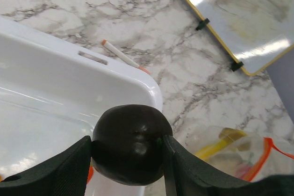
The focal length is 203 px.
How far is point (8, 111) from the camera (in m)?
0.333
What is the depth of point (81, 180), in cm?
11.6
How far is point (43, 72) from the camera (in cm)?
29.0
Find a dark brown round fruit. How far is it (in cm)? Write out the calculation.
Pixel: (132, 133)
Opposite edges: (121, 183), (139, 105)
Apparent size = √((139 - 121)² + (183 - 105)²) = 80 px
True size ≈ 6.0 cm
Depth = focal length · true size / apparent size = 203 · 6.0 / 80 = 15.2 cm
